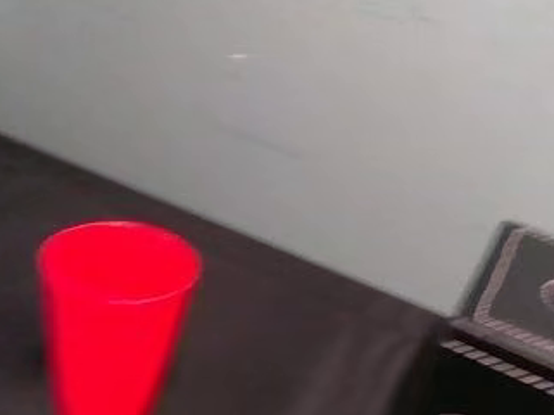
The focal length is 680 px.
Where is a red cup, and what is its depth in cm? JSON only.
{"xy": [113, 320], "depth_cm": 26.5}
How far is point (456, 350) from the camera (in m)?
0.274
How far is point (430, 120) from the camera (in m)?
0.709
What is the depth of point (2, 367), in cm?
33.6
